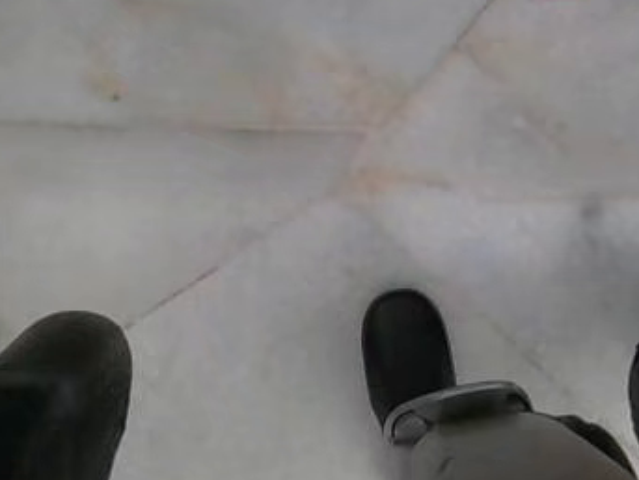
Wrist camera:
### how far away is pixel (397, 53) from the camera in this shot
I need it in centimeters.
Approximately 61 cm

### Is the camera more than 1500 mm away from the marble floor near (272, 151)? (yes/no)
No

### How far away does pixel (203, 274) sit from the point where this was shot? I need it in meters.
Approximately 0.63 m

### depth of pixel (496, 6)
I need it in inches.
Approximately 24 in

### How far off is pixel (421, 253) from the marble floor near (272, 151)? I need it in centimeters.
Approximately 15 cm

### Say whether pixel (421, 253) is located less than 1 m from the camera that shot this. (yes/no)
Yes

